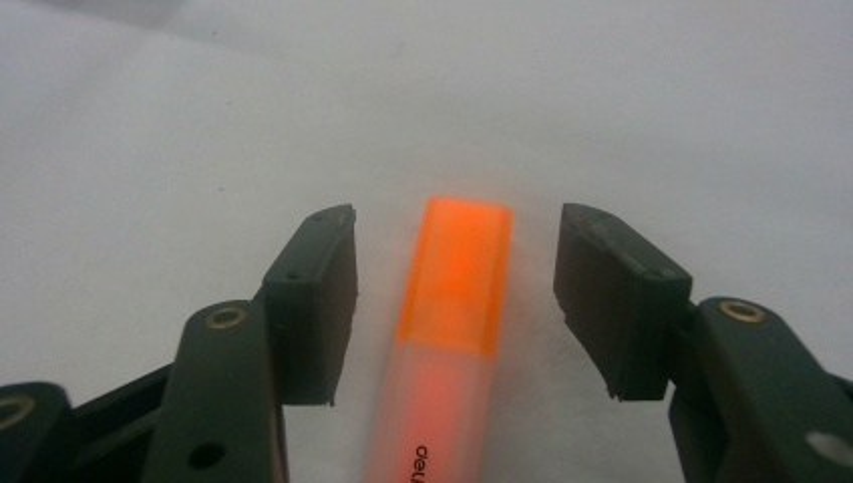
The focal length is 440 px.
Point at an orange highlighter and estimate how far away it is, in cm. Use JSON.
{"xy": [425, 449], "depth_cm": 9.2}
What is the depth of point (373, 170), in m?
0.142
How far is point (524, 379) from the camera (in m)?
0.113
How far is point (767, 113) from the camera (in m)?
0.148
